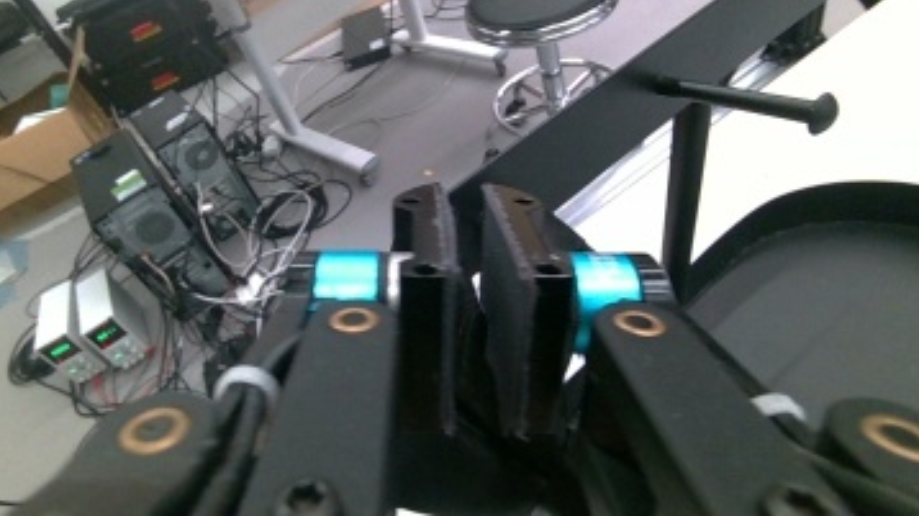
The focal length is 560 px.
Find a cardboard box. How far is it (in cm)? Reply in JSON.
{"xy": [1, 170], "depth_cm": 187.7}
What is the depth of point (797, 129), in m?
0.382
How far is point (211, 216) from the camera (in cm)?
148.5
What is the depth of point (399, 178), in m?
1.545
